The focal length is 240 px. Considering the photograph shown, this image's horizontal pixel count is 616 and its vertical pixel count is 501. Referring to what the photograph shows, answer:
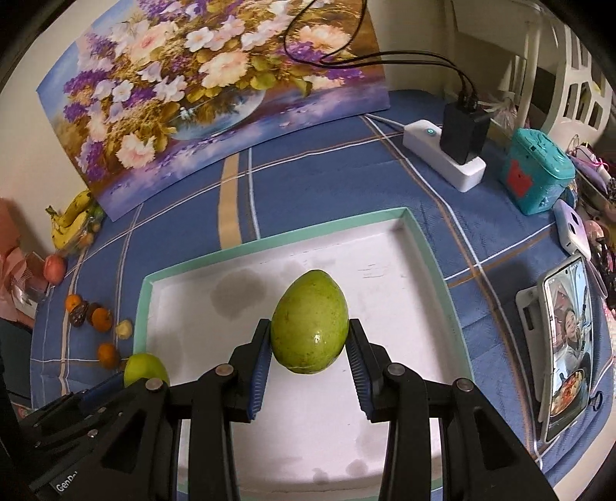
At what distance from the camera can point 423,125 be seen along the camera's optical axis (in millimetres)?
250

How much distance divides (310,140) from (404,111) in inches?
7.12

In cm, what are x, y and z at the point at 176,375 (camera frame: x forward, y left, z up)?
(19.5, 13.3, -11.3)

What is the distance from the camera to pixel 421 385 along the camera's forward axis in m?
0.063

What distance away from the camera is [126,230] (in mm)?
337

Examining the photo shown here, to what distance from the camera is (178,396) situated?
0.063m

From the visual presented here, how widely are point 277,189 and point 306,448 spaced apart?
0.890ft

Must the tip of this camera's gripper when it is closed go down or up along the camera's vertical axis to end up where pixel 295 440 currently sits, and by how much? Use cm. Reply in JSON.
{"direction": "down", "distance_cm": 10.4}

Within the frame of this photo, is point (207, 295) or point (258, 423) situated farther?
point (207, 295)

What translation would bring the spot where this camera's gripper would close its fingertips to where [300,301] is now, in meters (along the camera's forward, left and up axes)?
(-0.029, 0.004, 0.021)

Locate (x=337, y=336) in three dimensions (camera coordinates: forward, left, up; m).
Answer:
(0.098, -0.013, -0.031)

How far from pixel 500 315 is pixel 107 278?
0.526 metres

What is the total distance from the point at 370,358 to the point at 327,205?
19.3 cm

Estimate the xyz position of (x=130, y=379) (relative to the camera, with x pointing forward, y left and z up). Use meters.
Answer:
(0.126, 0.133, -0.087)

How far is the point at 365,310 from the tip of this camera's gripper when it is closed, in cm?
7.7

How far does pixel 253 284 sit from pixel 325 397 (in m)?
0.123

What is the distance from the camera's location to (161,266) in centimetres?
26.6

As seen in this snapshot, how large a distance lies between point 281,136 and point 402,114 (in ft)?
0.690

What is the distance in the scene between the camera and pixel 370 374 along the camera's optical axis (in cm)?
7.3

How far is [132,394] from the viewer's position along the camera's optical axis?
5.4cm

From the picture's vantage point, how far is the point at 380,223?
0.686ft

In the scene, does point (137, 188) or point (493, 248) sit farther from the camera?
point (137, 188)

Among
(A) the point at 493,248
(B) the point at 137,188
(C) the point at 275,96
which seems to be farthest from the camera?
(B) the point at 137,188

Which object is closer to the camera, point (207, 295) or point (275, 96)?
point (207, 295)

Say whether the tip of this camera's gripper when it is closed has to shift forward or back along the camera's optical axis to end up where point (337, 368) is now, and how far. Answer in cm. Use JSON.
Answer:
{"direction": "forward", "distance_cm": 4.3}

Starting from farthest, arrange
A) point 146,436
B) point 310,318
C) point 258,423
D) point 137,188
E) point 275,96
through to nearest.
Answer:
point 137,188
point 275,96
point 258,423
point 310,318
point 146,436

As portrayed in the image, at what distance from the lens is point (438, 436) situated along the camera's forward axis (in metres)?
0.125
